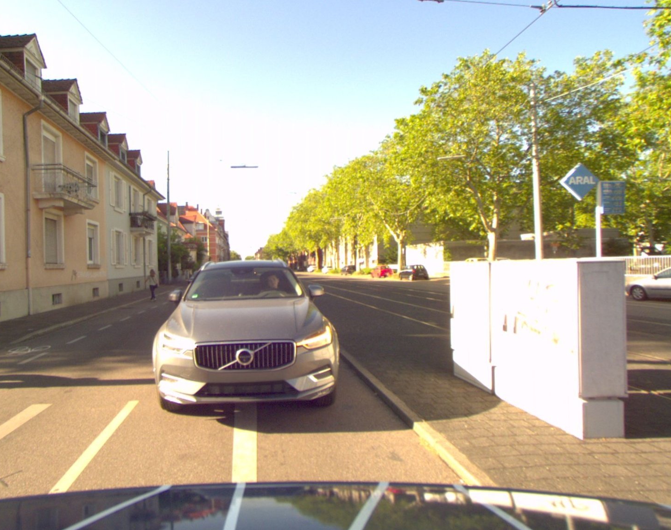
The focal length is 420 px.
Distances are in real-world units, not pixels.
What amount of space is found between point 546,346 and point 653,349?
5.57m

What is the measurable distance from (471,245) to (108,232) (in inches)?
1471

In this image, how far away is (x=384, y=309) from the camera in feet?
48.0

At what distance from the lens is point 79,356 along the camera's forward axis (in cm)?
756

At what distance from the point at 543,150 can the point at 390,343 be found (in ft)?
101

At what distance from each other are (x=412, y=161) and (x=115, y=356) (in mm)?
25505

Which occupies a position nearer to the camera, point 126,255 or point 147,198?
point 126,255

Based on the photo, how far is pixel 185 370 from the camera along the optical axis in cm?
362

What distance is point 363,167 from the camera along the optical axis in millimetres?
48916

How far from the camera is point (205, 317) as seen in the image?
4.78m

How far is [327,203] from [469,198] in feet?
103

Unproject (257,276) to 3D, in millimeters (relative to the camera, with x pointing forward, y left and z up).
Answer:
(5716, 1116, -162)

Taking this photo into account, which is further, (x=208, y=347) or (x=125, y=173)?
(x=125, y=173)

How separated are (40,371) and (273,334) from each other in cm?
511

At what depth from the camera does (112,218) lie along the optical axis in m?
20.9

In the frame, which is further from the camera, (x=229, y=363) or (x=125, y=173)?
(x=125, y=173)

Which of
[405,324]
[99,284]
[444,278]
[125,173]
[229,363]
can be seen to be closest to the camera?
[229,363]

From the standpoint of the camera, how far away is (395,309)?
14722 millimetres

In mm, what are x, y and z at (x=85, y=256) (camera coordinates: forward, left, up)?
(17033, 11278, 397)

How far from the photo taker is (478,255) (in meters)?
48.0

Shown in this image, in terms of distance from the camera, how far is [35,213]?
1268 centimetres

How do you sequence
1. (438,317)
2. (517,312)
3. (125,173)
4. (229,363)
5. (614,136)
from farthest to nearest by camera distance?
1. (614,136)
2. (125,173)
3. (438,317)
4. (517,312)
5. (229,363)

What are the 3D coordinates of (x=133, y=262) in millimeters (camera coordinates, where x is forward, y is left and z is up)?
(24784, 12917, 144)
